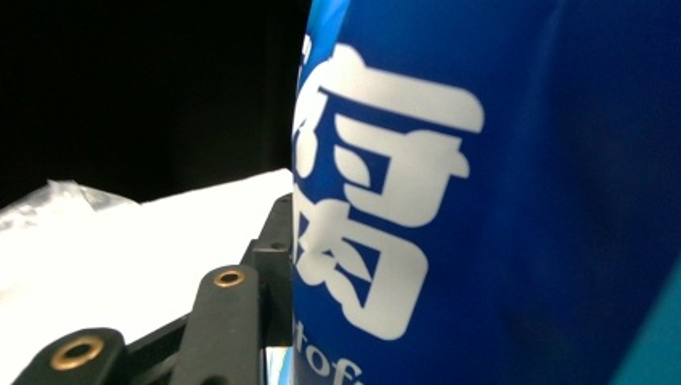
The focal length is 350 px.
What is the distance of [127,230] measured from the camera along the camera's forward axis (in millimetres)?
428

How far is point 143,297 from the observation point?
0.355 metres

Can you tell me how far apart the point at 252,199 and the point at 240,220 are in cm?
5.9

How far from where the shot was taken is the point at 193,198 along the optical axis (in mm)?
533

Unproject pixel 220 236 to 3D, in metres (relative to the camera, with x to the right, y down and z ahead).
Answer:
(-0.158, 0.059, 0.464)

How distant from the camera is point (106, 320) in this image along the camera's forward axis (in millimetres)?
325

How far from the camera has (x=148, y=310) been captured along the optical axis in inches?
13.46

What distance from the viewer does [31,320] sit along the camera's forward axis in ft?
1.026

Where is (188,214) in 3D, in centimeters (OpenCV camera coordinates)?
(-21.5, 3.1, 49.5)

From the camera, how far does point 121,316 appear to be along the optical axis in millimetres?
331

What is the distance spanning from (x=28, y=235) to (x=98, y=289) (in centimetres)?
8.1

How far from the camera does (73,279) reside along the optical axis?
355 mm

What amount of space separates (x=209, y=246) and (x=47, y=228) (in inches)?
6.43

